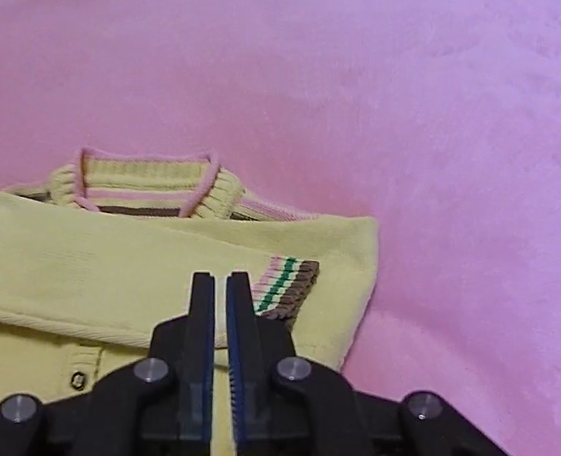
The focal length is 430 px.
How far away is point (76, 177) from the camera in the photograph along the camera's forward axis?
1.085ft

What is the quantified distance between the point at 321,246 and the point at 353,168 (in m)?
0.08

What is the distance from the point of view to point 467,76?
385 millimetres

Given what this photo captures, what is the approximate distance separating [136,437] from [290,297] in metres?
0.20

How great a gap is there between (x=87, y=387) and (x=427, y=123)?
0.34 m

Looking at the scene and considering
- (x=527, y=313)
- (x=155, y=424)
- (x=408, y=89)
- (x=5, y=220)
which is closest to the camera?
(x=155, y=424)

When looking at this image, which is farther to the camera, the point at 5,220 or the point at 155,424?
the point at 5,220

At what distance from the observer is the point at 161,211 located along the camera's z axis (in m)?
0.33

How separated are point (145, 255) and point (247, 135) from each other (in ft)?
0.47

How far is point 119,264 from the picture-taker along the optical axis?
28.7 centimetres

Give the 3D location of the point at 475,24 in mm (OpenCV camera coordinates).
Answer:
(247, -234, 438)

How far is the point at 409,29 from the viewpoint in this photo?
440 mm

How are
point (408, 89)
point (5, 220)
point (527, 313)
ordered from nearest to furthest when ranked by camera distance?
1. point (527, 313)
2. point (5, 220)
3. point (408, 89)

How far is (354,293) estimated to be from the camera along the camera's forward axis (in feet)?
0.86

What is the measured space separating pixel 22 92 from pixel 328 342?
0.48 metres

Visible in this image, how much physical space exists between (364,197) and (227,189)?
10.4cm

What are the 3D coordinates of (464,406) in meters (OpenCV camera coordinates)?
(0.115, 0.111, 0.230)

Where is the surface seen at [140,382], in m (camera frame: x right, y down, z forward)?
(-0.025, 0.030, 0.074)

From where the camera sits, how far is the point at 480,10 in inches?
17.92

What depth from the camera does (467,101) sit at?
1.201 ft

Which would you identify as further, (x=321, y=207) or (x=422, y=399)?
(x=321, y=207)

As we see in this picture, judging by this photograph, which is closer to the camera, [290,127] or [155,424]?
[155,424]

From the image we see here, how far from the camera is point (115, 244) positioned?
0.972 feet
